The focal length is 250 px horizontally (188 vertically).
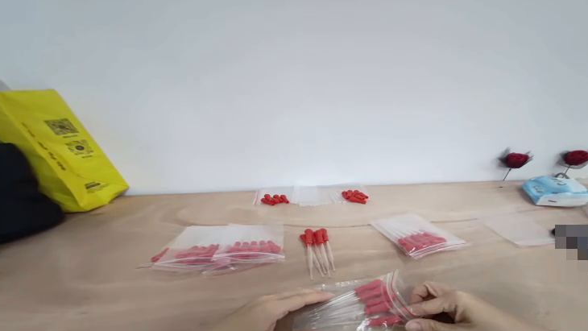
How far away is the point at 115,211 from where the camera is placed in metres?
0.622

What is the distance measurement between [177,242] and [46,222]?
0.338m

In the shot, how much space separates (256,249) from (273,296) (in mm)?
128

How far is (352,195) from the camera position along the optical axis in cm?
57.4

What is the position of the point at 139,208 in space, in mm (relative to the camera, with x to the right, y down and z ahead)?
(-338, 133, 623)

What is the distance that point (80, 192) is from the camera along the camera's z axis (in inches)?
24.32

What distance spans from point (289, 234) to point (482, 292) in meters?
0.315

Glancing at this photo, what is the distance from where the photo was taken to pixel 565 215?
0.415 meters

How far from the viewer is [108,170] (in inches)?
27.68

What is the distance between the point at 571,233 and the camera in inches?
13.44

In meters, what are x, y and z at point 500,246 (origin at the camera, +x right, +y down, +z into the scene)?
(0.337, 0.169, 0.339)

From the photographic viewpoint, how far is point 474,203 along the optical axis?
0.500 m

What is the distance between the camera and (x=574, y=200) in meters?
0.427

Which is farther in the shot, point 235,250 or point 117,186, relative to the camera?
point 117,186

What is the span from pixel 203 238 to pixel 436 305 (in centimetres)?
37.1

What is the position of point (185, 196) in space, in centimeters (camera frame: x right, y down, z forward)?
(-26.2, 10.5, 67.7)

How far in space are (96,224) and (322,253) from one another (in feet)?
1.563

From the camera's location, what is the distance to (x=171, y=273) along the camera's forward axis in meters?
0.357

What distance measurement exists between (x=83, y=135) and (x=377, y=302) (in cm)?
73.7

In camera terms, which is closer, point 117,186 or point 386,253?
point 386,253
